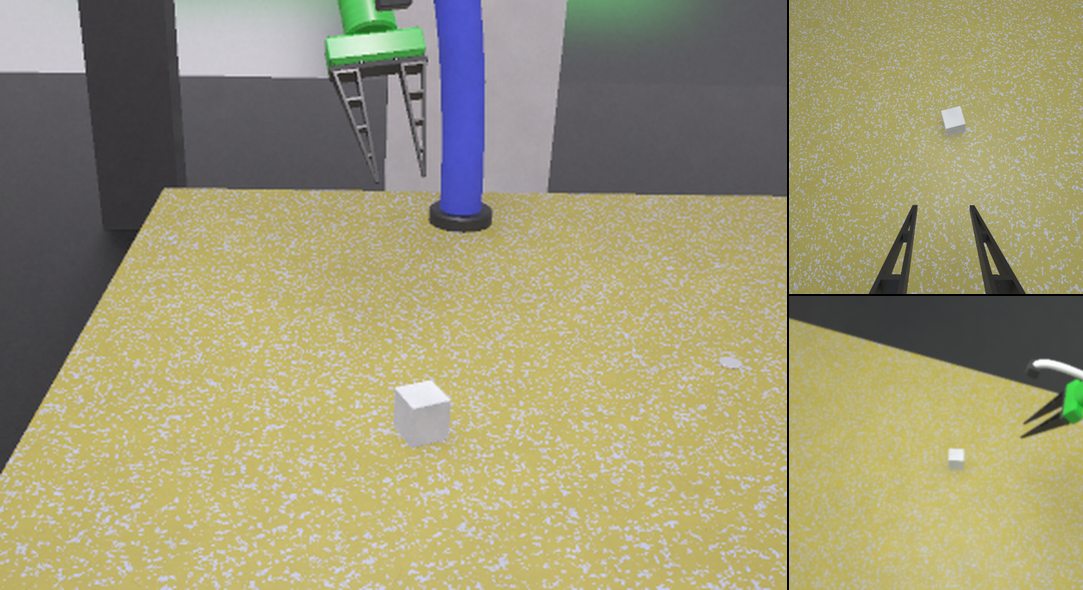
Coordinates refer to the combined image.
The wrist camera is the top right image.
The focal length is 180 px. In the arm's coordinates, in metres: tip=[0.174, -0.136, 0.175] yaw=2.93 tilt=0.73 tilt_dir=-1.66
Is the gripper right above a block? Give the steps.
Block: at (953, 121)
Spot straight below the gripper: (950, 205)
Gap right in the picture ≈ 0.008 m
Gap up in the picture ≈ 0.143 m
Picture right, in the arm's axes = (cos(yaw), sin(yaw)) = (cos(2.93), sin(2.93)) = (-0.978, 0.210)
Picture up, in the arm's axes = (-sin(yaw), cos(yaw)) = (-0.210, -0.978)
Move = gap right * picture right + gap up * picture up = 0.008 * (-0.978, 0.210) + 0.143 * (-0.210, -0.978) = (-0.038, -0.138) m
New position = tip + move = (0.174, -0.136) + (-0.038, -0.138) = (0.136, -0.274) m
Length of the move = sqrt((-0.038)^2 + (-0.138)^2) = 0.143 m
Lined up (within 0.02 m)? 0.143 >= 0.02, so no
